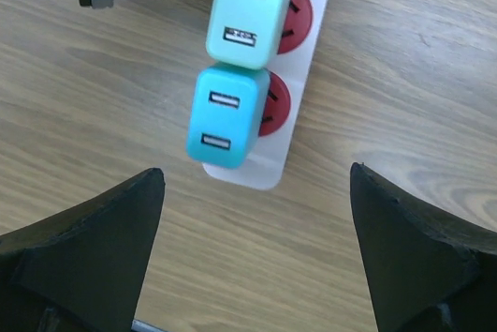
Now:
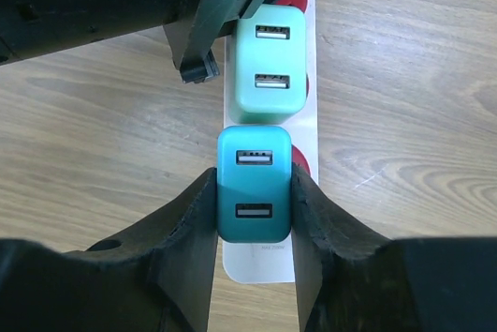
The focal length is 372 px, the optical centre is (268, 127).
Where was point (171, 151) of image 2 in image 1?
hidden
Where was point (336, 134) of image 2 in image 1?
[415, 152]
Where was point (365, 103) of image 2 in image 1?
[457, 121]
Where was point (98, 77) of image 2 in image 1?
[147, 55]
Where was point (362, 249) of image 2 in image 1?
on the gripper
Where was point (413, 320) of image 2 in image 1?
on the gripper
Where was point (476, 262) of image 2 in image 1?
on the gripper
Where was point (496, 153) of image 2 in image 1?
out of view
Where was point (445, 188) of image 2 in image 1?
out of view
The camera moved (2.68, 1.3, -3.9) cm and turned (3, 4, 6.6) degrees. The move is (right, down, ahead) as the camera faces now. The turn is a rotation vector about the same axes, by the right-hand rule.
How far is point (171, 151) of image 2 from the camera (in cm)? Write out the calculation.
Same point in image 1: hidden, so can't triangulate
Depth ≈ 27.1 cm
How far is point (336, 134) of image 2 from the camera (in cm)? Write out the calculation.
Same point in image 1: (415, 152)
Lens distortion: small
Corrected for the turn = (415, 152) rotated by (-3, -4, -6.6) degrees = (389, 155)
Disparity in x = 389 - 336 = 53 px
Pixels from centre = 389 - 268 = 121 px
Depth = (focal length · move right - pixels from centre · move ahead) / disparity = (372 · 2.68 - 121 · (-3.9)) / 53 = (996.96 - (-471.9)) / 53 = 1468.86 / 53 = 27.7 cm
